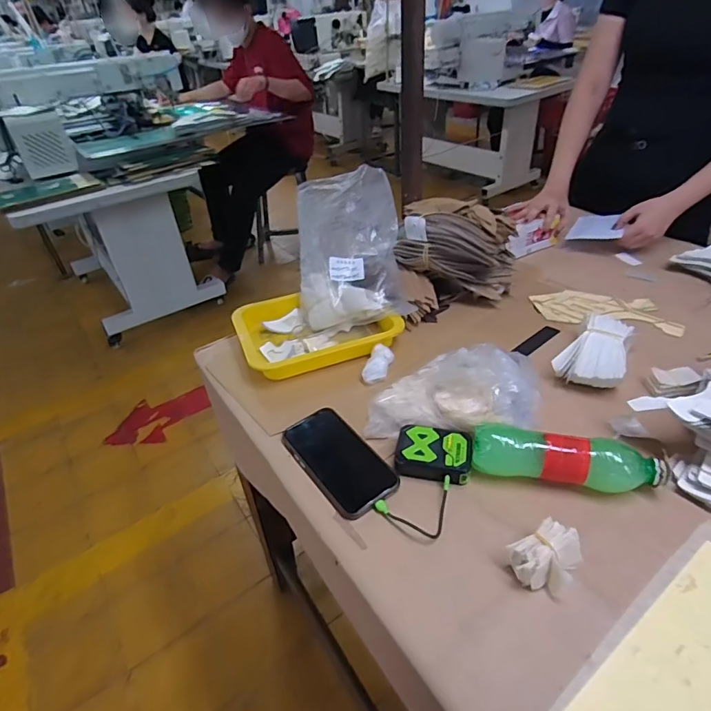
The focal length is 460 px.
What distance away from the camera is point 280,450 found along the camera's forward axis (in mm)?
597

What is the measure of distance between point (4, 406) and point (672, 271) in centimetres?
207.8

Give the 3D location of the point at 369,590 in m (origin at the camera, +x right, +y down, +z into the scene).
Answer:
(0.014, 0.233, 0.458)

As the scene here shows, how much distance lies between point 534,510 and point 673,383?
0.957 feet

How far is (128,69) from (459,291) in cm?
168.7

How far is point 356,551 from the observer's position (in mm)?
488

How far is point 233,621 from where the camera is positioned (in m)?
1.13

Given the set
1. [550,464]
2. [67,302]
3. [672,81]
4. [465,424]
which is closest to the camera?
[550,464]

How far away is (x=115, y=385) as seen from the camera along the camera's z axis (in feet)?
6.01

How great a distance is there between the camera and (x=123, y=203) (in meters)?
1.71

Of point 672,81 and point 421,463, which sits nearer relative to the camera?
point 421,463

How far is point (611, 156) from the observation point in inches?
39.87

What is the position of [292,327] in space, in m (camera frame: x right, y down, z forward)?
(-0.110, -0.048, 0.804)

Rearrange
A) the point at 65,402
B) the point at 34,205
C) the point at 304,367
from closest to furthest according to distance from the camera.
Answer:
the point at 304,367, the point at 34,205, the point at 65,402

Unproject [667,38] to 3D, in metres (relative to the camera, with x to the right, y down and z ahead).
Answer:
(0.580, -0.590, 0.861)

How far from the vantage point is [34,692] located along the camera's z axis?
1017 mm

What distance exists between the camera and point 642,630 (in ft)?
1.36

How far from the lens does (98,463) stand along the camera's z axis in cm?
147.5

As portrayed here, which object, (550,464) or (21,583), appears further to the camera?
(21,583)

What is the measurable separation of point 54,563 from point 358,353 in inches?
44.46

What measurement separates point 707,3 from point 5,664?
1.94 m

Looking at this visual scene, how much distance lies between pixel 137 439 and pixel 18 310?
1.05 meters

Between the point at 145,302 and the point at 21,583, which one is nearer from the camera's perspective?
the point at 21,583
